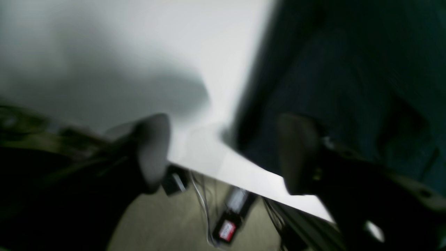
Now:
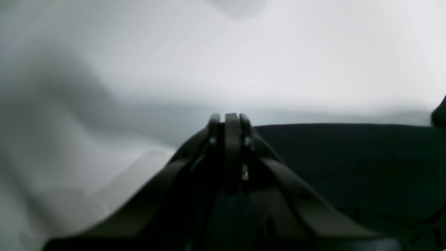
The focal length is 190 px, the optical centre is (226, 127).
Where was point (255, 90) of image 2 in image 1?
out of view
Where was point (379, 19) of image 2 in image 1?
out of view
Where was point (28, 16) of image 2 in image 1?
out of view
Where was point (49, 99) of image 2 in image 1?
out of view
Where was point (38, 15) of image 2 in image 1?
out of view
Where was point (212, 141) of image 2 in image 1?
on the gripper
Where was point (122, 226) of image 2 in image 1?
on the gripper
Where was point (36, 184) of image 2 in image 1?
out of view
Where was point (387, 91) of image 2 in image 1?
out of view
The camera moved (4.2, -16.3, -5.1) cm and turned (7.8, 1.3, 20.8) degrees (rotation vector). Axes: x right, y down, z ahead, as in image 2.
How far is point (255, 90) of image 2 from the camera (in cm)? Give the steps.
Match in image 1: out of view, so can't triangulate
Depth by eye ≈ 24.1 cm
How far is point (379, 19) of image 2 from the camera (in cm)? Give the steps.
Match in image 1: out of view, so can't triangulate
Depth by eye ≈ 28.8 cm
